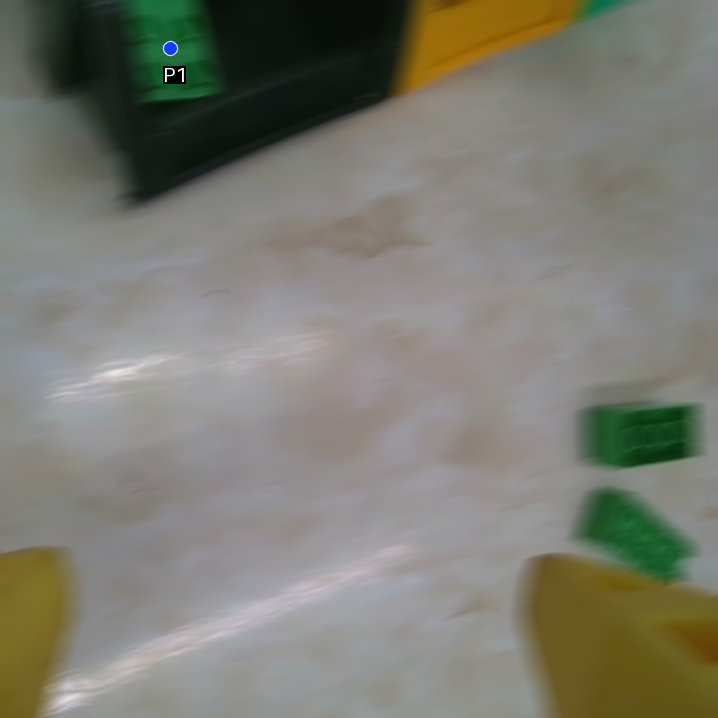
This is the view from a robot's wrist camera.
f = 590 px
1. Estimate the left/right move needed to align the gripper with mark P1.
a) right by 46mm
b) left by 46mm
b) left by 46mm
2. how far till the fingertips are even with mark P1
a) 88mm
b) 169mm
b) 169mm
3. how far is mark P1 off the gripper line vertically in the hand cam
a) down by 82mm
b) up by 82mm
b) up by 82mm
